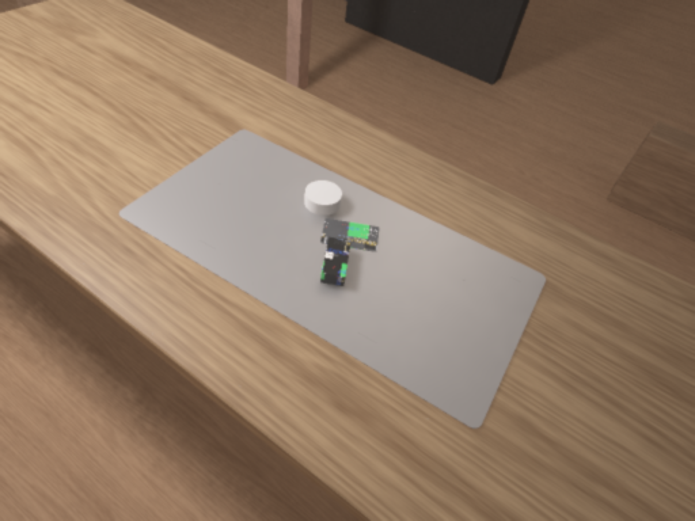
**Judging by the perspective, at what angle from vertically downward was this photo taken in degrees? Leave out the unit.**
42

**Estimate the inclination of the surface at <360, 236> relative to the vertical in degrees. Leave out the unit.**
90

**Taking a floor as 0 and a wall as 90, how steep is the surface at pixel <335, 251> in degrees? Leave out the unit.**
0

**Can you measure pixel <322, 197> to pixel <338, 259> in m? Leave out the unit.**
0.13

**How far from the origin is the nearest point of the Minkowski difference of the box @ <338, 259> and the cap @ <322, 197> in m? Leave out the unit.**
0.07

